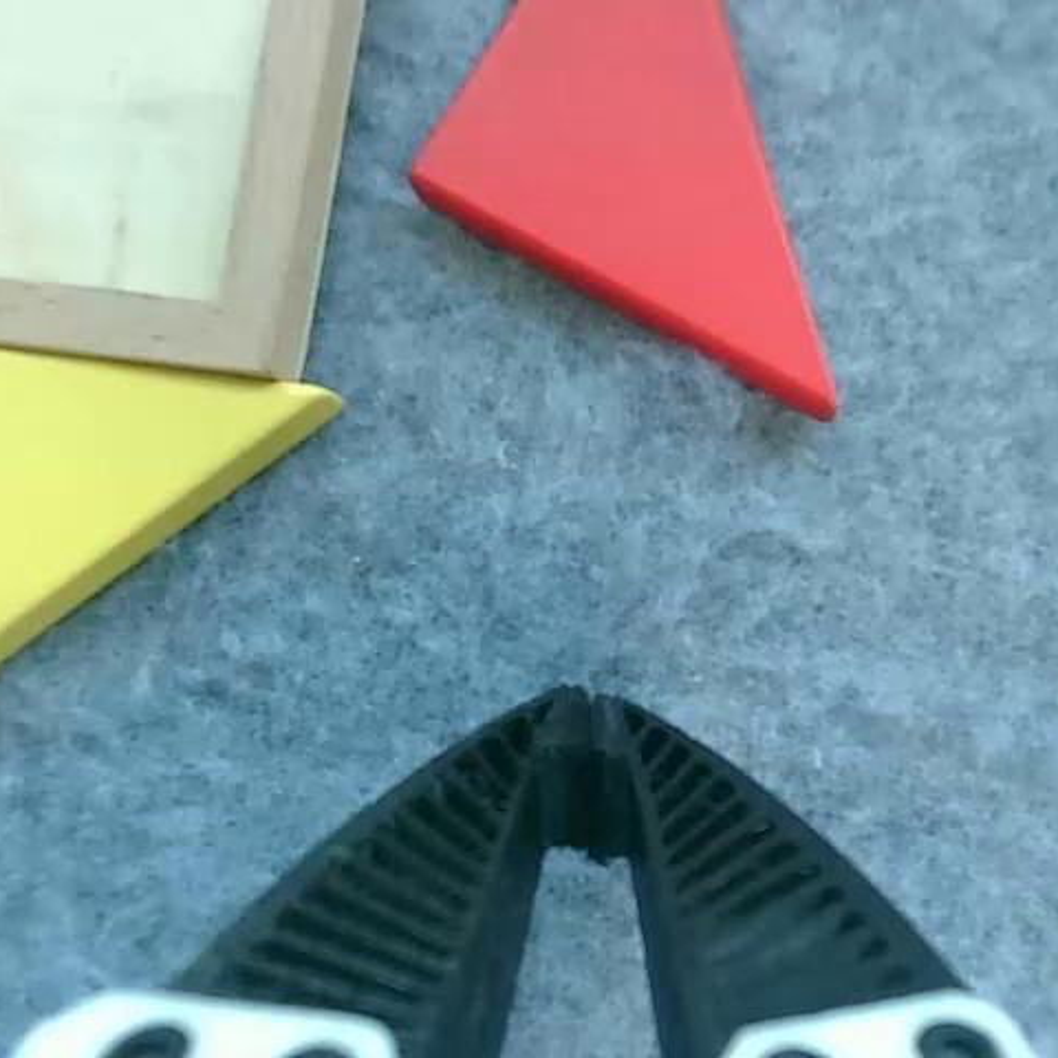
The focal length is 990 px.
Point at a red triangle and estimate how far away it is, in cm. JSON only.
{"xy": [624, 186], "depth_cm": 13.5}
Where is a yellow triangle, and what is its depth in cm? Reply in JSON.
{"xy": [51, 519], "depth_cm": 13.2}
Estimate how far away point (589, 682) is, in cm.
13.4
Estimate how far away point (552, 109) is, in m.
0.137
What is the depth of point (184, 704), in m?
0.137
